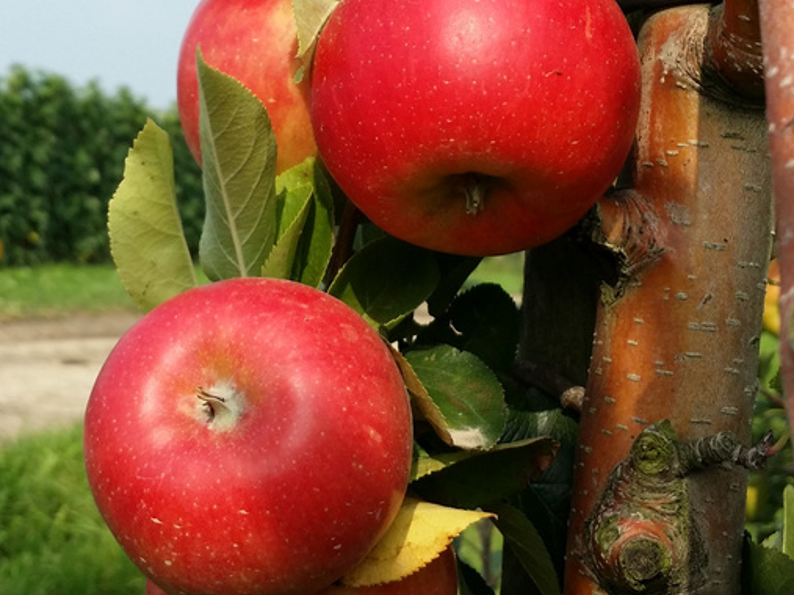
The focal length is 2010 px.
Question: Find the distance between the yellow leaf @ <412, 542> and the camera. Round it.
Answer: approximately 42 cm

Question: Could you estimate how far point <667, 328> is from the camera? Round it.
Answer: approximately 44 cm

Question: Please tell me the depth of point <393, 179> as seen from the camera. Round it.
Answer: approximately 42 cm

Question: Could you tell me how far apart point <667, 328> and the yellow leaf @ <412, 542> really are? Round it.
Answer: approximately 7 cm

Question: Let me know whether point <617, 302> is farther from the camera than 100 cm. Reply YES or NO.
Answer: NO

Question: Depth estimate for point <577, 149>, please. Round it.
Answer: approximately 41 cm

